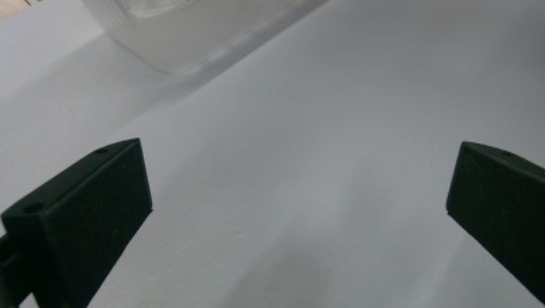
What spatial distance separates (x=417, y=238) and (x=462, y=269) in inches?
0.85

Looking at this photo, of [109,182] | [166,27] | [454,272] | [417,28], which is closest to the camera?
[109,182]

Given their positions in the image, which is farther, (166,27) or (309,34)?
(309,34)

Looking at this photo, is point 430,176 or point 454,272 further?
point 430,176

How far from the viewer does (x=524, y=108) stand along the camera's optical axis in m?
0.182

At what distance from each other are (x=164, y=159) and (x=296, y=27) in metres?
0.159

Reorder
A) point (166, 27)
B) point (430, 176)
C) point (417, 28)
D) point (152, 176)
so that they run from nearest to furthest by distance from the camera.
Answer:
point (430, 176) < point (152, 176) < point (166, 27) < point (417, 28)

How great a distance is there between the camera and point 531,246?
0.218 ft

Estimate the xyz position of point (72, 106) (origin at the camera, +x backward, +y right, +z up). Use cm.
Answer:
(-23.2, -15.1, 3.6)

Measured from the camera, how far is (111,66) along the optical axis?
258 mm

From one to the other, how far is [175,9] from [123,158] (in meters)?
0.155

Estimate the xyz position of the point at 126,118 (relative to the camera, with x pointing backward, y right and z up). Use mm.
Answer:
(-217, -103, 25)

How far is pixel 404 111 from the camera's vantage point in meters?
0.191

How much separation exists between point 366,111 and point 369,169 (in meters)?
0.045

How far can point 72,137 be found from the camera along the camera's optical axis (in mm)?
212

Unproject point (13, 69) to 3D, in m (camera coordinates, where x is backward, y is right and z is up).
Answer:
(-0.273, -0.229, 0.075)

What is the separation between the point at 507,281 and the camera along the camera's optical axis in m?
0.127

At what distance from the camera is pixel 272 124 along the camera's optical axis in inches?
7.78

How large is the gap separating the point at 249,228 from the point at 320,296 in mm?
47

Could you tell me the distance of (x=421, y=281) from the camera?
5.15 inches

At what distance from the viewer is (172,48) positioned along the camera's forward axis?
22.2 cm

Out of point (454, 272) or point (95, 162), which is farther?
point (454, 272)

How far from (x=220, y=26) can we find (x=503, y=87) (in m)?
0.202
